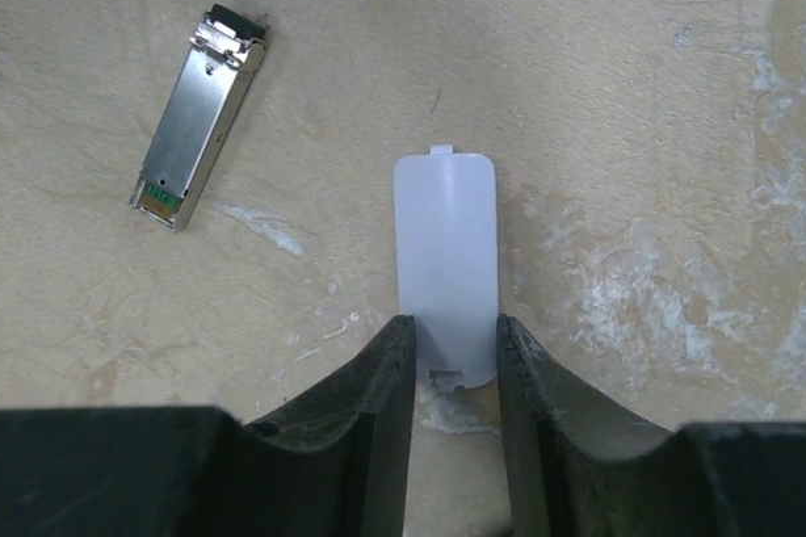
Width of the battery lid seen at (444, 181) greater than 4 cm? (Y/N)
N.
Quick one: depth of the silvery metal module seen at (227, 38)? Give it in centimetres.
13.6
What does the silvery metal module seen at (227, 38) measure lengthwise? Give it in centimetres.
5.7
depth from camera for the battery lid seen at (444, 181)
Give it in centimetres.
14.5
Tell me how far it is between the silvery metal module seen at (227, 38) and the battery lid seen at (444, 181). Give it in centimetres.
6.2
